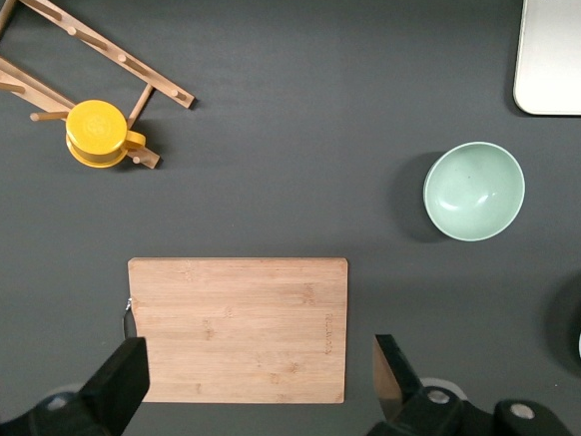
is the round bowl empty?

yes, it's empty

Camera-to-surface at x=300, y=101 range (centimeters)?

Approximately 54.7 cm.

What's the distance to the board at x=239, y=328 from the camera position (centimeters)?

Its depth is about 59.3 cm.

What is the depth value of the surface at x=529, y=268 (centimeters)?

58.9 cm from the camera.

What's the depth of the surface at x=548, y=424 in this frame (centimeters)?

Roughly 9.3 cm.

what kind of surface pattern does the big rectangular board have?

light wood grain

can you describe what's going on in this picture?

it's a view looking down at a plain grey surface with some kitchen items spread out on it. there's a wooden rack with pegs and a yellow mug at the upper left, a pale green bowl on the right, and a wooden cutting board near the bottom. part of a light-coloured item shows in the top right corner, and dark gripper parts poke in along the bottom edge.

